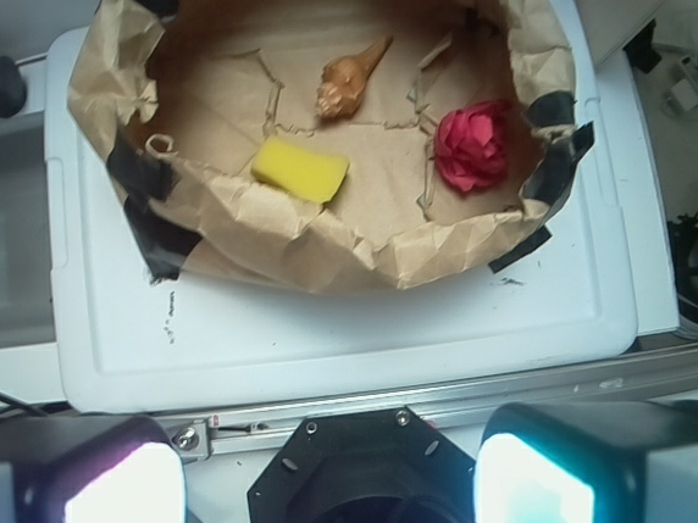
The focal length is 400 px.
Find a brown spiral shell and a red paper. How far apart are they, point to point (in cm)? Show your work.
Brown spiral shell: at (352, 79), depth ≈ 26.8 cm
Red paper: at (476, 145), depth ≈ 23.9 cm
Offset in the image plane ≈ 9.2 cm
Depth offset = 26.8 - 23.9 = 2.9 cm
Straight-line distance = √(offset in the image plane² + depth offset²) = √(9.2² + 2.9²) = 9.6 cm
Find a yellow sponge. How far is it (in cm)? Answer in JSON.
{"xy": [298, 171], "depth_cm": 25.7}
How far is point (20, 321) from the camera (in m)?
0.292
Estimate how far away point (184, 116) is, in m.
0.293
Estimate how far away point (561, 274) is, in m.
0.286
